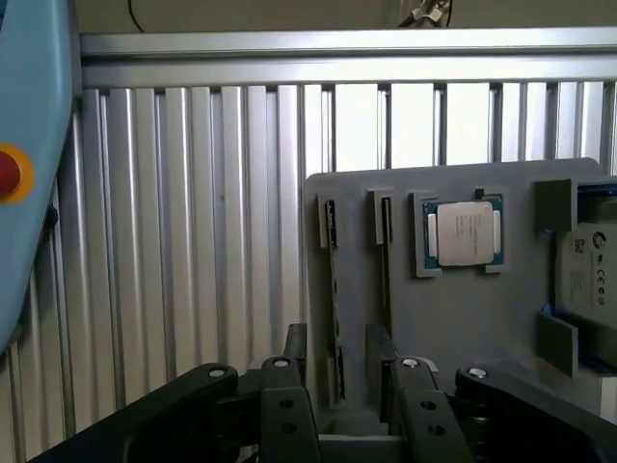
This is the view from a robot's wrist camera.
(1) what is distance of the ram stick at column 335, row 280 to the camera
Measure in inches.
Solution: 10.1 in
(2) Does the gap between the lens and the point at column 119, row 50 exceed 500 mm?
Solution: no
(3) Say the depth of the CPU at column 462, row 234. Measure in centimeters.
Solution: 25.3 cm
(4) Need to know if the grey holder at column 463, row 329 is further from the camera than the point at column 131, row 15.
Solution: no
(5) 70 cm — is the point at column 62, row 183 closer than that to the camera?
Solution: yes
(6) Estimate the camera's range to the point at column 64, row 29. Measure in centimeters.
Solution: 22.7 cm
